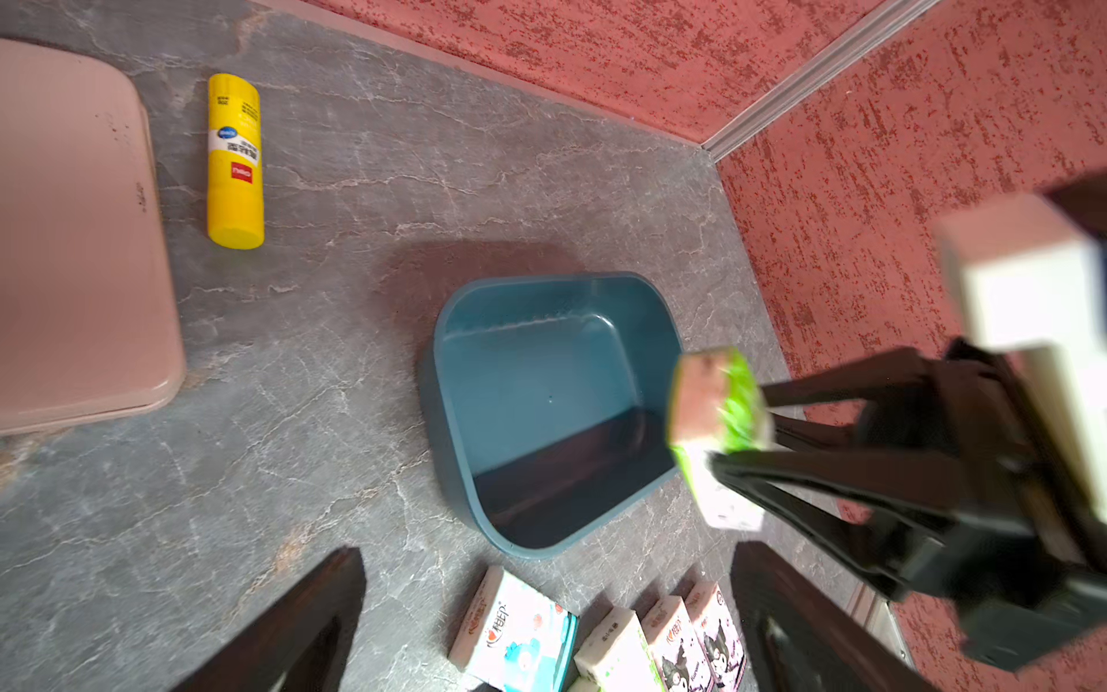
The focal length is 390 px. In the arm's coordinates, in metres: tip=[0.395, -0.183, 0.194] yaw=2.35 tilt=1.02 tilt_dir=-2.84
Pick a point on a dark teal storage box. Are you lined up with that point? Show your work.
Dark teal storage box: pixel (548, 364)
Going straight down, the gripper lands at: (366, 537)
Gap right in the image ≈ 0.129 m
Gap up in the image ≈ 0.127 m
Image right, in the arm's axes = (cos(yaw), sin(yaw)) = (cos(2.35), sin(2.35)) = (-0.703, 0.711)
Image up, in the arm's axes = (-sin(yaw), cos(yaw)) = (-0.711, -0.703)
Move = gap right × image right + gap up × image up = 0.129 × (-0.703, 0.711) + 0.127 × (-0.711, -0.703) = (-0.181, 0.002) m
Target = tip + move = (0.395, -0.183) + (-0.181, 0.002) = (0.214, -0.181) m
Length of the move = √((-0.181)² + 0.002²) = 0.181 m
Lined up (within 0.02 m)? 0.181 ≥ 0.02, so no
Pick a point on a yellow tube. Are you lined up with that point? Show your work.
Yellow tube: pixel (236, 205)
Going straight down, the gripper lands at: (366, 537)
Gap right in the image ≈ -0.101 m
Gap up in the image ≈ 0.160 m
Image right, in the arm's axes = (cos(yaw), sin(yaw)) = (cos(2.35), sin(2.35)) = (-0.703, 0.711)
Image up, in the arm's axes = (-sin(yaw), cos(yaw)) = (-0.711, -0.703)
Move = gap right × image right + gap up × image up = -0.101 × (-0.703, 0.711) + 0.160 × (-0.711, -0.703) = (-0.043, -0.184) m
Target = tip + move = (0.395, -0.183) + (-0.043, -0.184) = (0.352, -0.367) m
Length of the move = √((-0.043)² + (-0.184)²) = 0.189 m
Lined up (within 0.02 m)? 0.189 ≥ 0.02, so no
